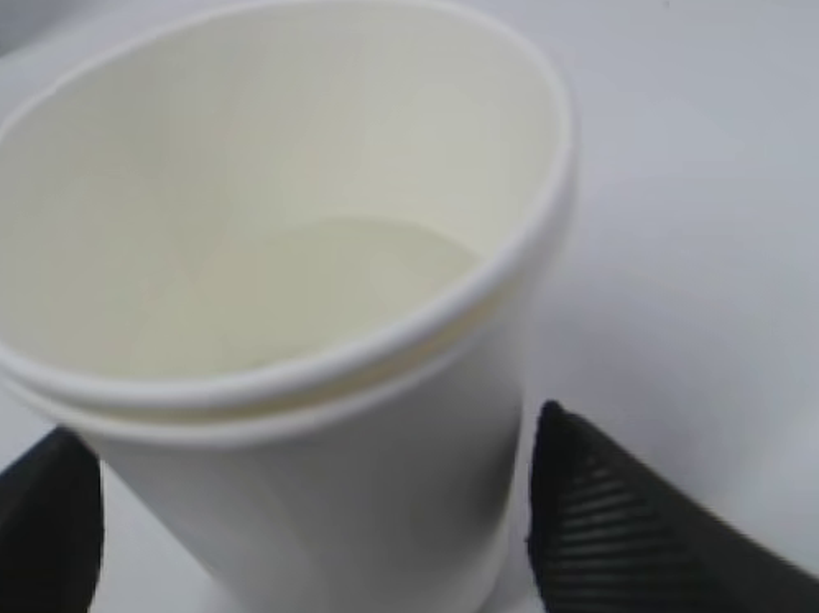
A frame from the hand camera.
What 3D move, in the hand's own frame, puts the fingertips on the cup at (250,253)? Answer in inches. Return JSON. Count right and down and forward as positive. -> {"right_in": -0.4, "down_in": -1.0, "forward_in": 1.1}
